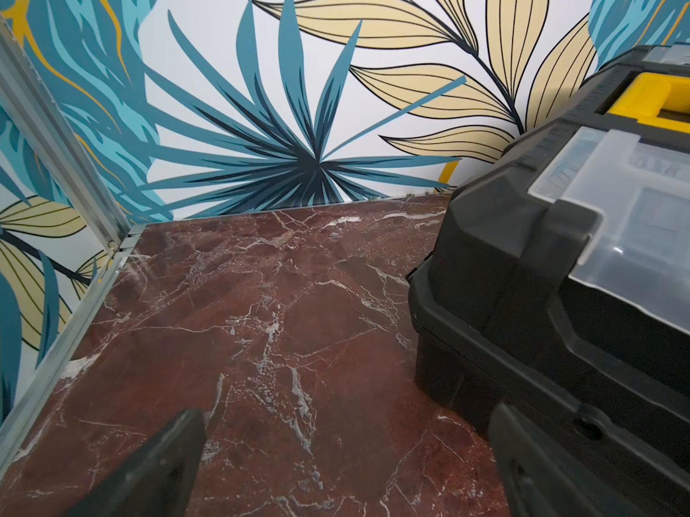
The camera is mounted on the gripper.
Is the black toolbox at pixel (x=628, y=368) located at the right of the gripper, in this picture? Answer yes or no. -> yes
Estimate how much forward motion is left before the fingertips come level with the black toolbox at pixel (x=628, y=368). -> 24 millimeters
